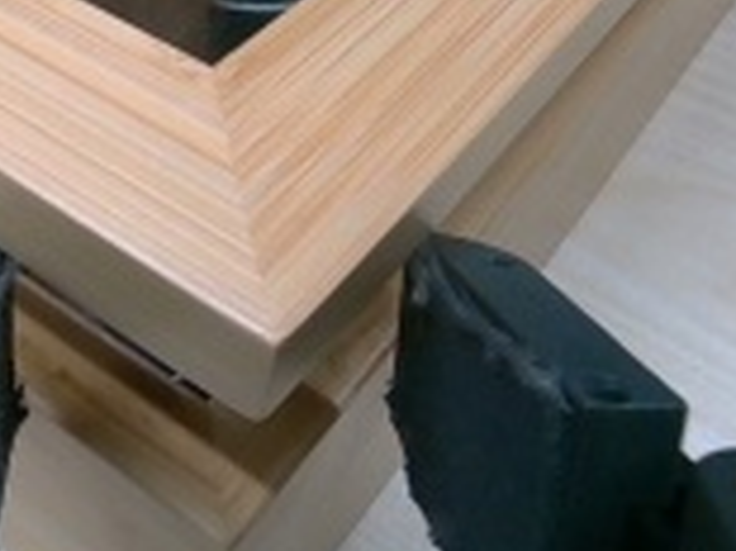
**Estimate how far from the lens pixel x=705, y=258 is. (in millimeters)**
238

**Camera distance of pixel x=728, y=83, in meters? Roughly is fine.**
0.27

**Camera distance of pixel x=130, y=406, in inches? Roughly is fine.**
4

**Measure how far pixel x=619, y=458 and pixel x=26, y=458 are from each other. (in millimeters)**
68

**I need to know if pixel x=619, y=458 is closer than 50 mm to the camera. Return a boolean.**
False

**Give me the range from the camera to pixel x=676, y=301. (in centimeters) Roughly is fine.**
23

